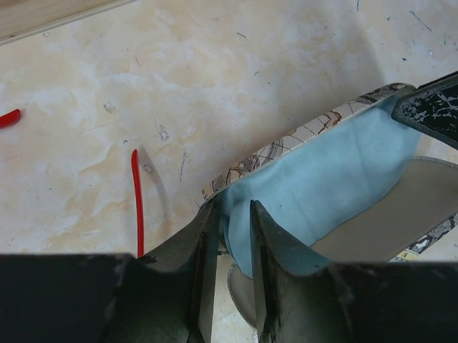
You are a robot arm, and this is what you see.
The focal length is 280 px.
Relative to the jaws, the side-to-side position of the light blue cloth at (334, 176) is 6.3 centimeters right.
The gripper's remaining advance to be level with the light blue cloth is 3.0 centimeters.
